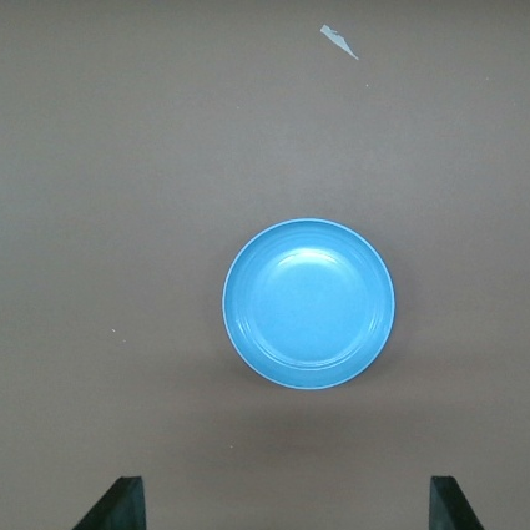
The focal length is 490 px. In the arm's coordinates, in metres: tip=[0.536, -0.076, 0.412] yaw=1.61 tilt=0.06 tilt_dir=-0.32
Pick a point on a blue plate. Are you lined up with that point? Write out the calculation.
Blue plate: pixel (308, 306)
Where the gripper would land: (318, 306)
Offset right in the picture ≈ -0.011 m
Offset up in the picture ≈ 0.000 m
Picture right, in the arm's axes = (cos(yaw), sin(yaw)) = (cos(1.61), sin(1.61)) = (-0.039, 0.999)
Picture up, in the arm's axes = (-sin(yaw), cos(yaw)) = (-0.999, -0.039)
Move = offset right × picture right + offset up × picture up = -0.011 × (-0.039, 0.999) + 0.000 × (-0.999, -0.039) = (0.000, -0.011) m
Target = tip + move = (0.536, -0.076) + (0.000, -0.011) = (0.536, -0.087) m
Length of the move = √(0.000² + (-0.011)²) = 0.011 m
Lined up (within 0.02 m)? 0.011 < 0.02, so yes
